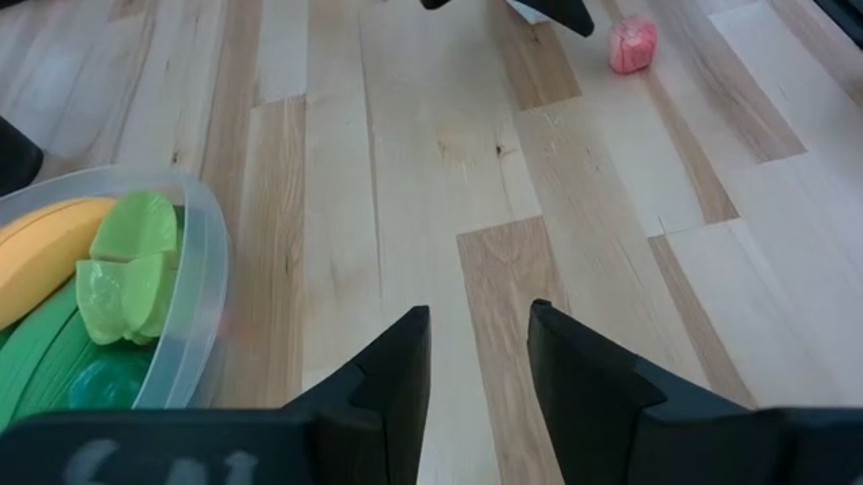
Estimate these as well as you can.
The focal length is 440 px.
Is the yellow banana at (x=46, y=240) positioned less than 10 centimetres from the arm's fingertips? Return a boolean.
false

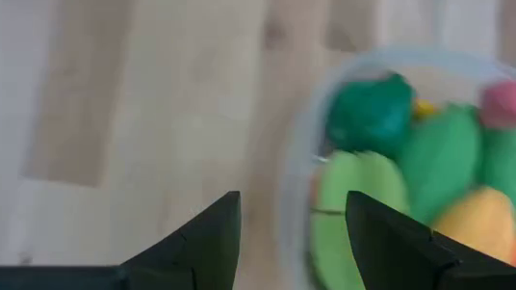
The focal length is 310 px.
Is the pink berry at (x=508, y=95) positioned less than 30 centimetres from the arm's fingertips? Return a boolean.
true

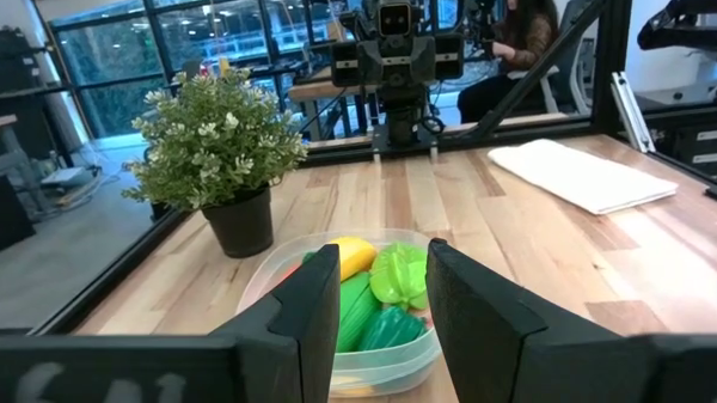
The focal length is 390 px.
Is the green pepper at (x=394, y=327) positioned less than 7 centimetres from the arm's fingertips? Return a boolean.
false

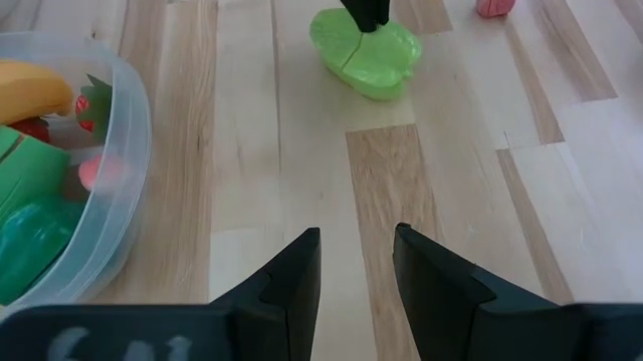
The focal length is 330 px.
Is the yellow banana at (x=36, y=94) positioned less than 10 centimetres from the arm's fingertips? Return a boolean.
false

